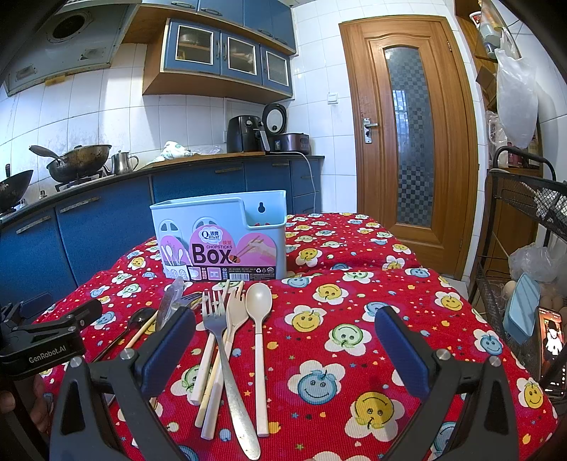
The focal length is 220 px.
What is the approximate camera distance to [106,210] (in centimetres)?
53.6

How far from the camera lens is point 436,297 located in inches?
7.69

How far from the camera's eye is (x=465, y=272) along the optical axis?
1119mm

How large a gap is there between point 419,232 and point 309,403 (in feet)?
4.862

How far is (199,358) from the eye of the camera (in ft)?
0.504

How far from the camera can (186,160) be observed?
71.8 centimetres

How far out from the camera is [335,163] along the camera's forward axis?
4.922 feet

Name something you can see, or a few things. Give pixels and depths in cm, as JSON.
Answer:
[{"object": "knife", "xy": [170, 301], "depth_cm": 22.6}, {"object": "cream spoon", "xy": [260, 329], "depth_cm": 17.6}, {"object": "box", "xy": [219, 237], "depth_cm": 26.3}, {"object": "cream fork", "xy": [235, 312], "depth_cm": 20.4}, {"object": "steel fork", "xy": [226, 358], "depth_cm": 15.1}]

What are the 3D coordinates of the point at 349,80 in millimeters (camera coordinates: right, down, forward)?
(459, -1170, 1154)

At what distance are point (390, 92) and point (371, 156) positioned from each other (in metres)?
0.495

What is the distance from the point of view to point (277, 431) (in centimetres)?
9.4

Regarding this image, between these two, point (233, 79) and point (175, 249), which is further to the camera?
point (233, 79)

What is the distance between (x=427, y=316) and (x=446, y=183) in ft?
4.423

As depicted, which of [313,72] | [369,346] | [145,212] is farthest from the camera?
[313,72]

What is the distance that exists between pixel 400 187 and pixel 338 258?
122.7 cm

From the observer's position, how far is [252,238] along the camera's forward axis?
26.4 centimetres

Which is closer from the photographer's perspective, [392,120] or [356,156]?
[392,120]

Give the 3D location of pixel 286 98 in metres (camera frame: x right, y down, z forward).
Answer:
(0.019, -1.221, 1.495)
